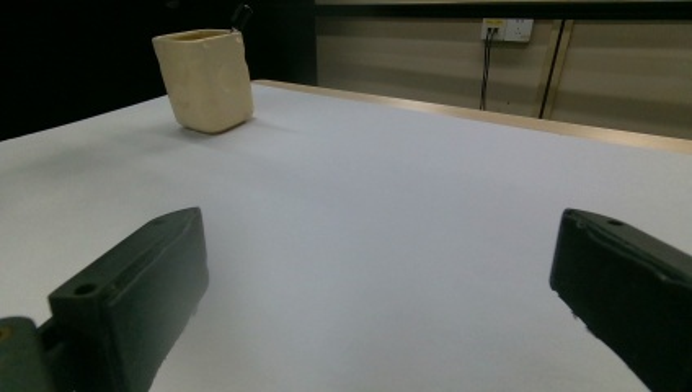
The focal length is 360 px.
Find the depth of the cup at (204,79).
39.5 centimetres
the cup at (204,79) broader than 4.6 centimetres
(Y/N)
Y
